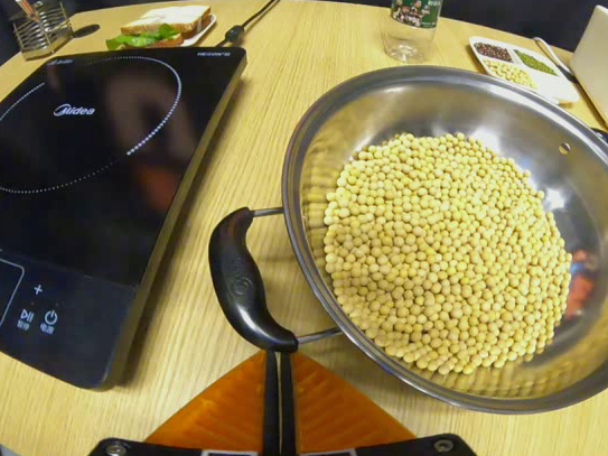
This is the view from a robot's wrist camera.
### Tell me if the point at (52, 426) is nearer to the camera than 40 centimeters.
yes

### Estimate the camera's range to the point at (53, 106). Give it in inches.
10.2 inches

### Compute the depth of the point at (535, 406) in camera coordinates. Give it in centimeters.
12.4 centimeters

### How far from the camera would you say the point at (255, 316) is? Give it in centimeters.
14.2 centimeters

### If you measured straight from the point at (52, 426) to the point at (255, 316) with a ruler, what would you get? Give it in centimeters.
18.5 centimeters

